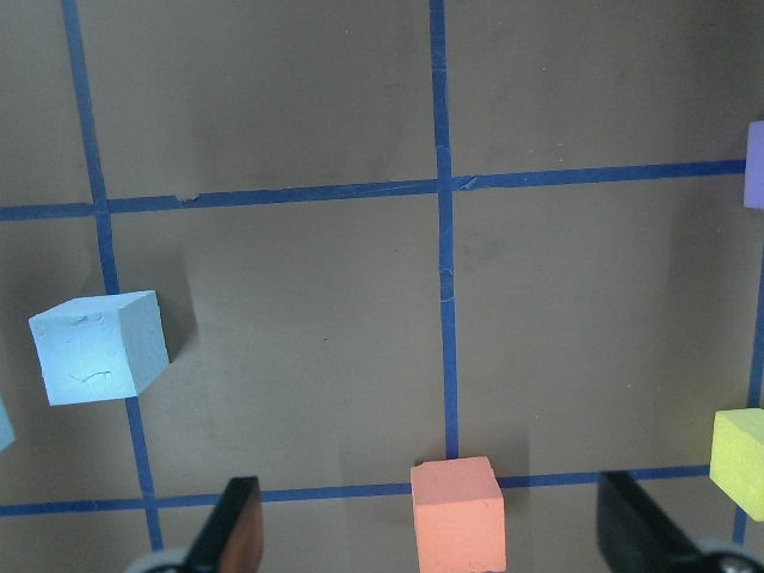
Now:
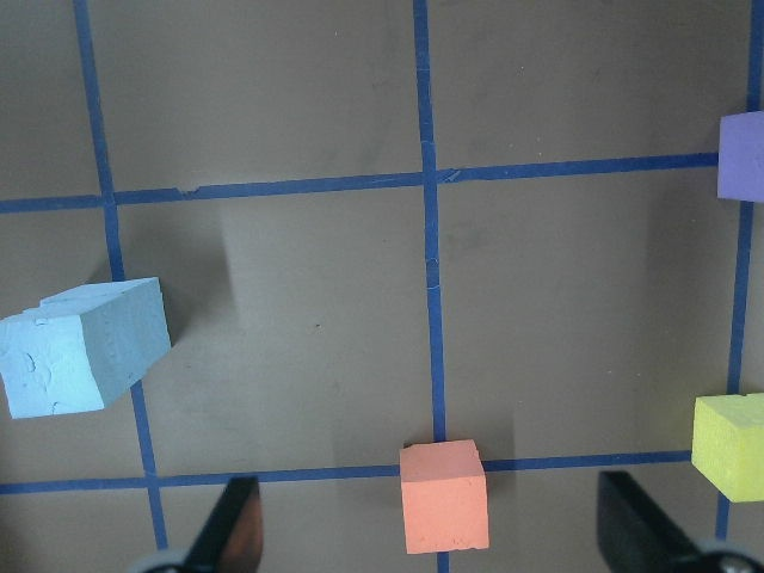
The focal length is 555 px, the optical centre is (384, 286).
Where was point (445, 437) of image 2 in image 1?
[458, 454]
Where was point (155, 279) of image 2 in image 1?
[152, 293]
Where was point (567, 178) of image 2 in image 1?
[589, 186]
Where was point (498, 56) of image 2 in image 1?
[518, 57]
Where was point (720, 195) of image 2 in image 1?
[747, 203]
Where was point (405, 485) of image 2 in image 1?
[418, 507]
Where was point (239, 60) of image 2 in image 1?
[241, 58]
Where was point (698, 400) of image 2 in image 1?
[718, 414]
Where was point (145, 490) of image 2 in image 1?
[142, 511]
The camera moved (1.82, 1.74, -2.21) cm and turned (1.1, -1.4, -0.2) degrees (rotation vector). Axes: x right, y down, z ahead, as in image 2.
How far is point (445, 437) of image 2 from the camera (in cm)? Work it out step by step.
Same point in image 1: (458, 454)
Lens distortion: small
With the camera's turn undone = (458, 454) rotated by (-1.1, 1.4, 0.2) degrees = (472, 467)
Parallax in y = 467 - 437 = 30 px
Pixels from centre = 467 - 286 = 181 px
Depth = (focal length * move down - pixels from centre * move ahead) / parallax = (555 * 1.74 - 181 * (-2.21)) / 30 = (965.7 - (-400.01)) / 30 = 1365.71 / 30 = 45.5 cm
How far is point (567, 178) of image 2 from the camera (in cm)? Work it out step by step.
Same point in image 1: (589, 186)
Lens distortion: small
With the camera's turn undone = (589, 186) rotated by (-1.1, 1.4, 0.2) degrees = (604, 197)
Parallax in x = 604 - 567 = 37 px
Pixels from centre = 604 - 384 = 220 px
Depth = (focal length * move right - pixels from centre * move ahead) / parallax = (555 * 1.82 - 220 * (-2.21)) / 37 = (1010.1 - (-486.2)) / 37 = 1496.3 / 37 = 40.4 cm
